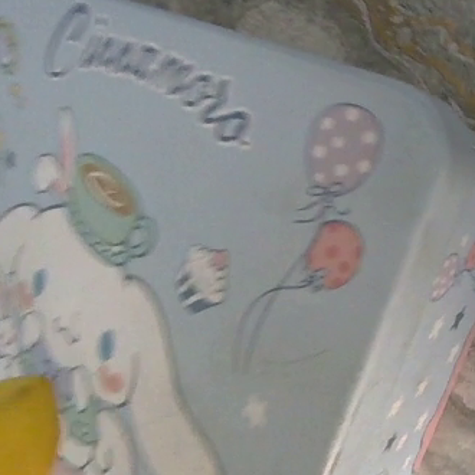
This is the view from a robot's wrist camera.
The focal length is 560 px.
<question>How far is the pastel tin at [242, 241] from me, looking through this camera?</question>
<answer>From where the picture was taken, the pastel tin is about 11.6cm away.</answer>
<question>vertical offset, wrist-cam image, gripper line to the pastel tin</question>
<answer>The gripper-frame vertical offset from the gripper line to the pastel tin comes out to 1.2cm up.</answer>
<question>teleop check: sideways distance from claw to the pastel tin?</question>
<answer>The side offset from the fingertips to the pastel tin works out to 1.6cm to the left.</answer>
